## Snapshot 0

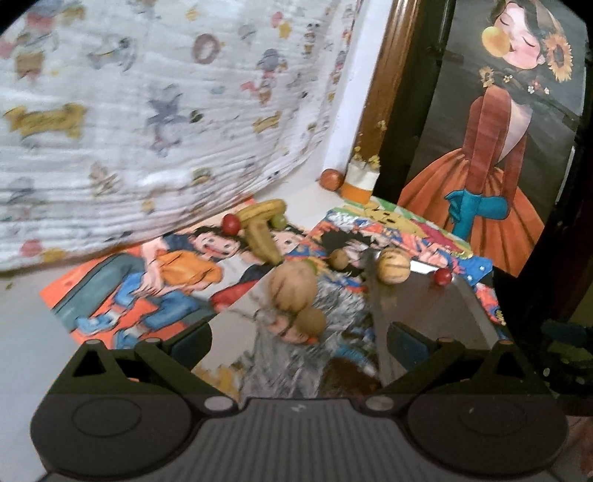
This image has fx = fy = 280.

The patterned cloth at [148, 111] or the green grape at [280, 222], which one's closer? The patterned cloth
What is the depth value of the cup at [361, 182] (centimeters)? 66.5 cm
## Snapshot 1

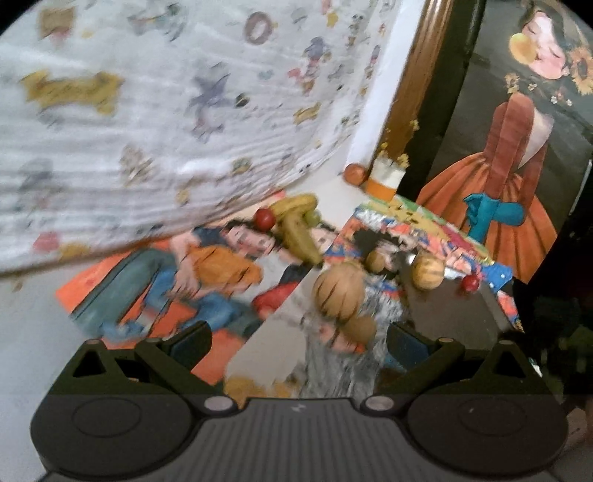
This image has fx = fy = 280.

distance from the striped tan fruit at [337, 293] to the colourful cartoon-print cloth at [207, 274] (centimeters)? 12.3 cm
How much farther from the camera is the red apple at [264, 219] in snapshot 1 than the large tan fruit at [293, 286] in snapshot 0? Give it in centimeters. 9.9 cm
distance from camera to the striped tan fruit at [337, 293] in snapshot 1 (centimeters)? 24.2 cm
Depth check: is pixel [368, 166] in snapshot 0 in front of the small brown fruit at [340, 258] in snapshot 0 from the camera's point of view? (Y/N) N
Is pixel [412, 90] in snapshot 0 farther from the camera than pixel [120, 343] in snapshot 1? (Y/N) Y
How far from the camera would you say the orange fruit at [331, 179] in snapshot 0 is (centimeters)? 72.4 cm
